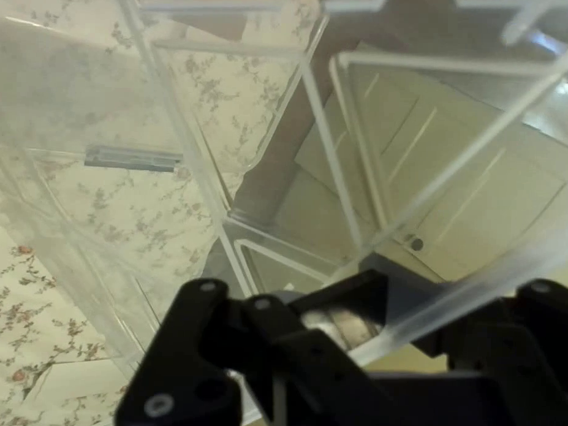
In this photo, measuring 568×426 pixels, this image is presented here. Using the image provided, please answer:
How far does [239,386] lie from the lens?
9.4 cm

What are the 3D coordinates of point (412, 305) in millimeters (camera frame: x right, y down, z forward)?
(35, 25, 121)

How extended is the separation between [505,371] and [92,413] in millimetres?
1461

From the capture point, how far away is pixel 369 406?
0.257 ft

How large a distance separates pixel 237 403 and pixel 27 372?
1179mm

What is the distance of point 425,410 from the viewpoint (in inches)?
2.92

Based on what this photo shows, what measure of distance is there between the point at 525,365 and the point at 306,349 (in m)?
0.045

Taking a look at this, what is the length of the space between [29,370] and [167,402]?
117.4 centimetres

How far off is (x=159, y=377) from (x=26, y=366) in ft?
3.778

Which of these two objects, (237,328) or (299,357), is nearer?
(299,357)

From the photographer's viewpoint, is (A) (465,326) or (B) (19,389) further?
(B) (19,389)

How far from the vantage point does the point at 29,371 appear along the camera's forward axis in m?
1.057

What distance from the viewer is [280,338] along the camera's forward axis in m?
0.106

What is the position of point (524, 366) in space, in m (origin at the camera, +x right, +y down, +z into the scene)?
(0.048, 0.031, 0.088)

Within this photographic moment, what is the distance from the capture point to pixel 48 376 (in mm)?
1107

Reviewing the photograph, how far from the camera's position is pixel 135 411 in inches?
3.28

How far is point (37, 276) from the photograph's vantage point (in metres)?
0.921

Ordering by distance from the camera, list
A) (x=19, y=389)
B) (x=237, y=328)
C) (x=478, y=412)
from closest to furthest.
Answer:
(x=478, y=412) → (x=237, y=328) → (x=19, y=389)

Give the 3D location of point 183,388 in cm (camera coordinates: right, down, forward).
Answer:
(-2.0, 3.5, 9.0)

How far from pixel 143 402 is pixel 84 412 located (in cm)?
141.3

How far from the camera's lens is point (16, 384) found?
3.461ft

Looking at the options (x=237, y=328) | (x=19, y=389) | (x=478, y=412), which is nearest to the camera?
(x=478, y=412)
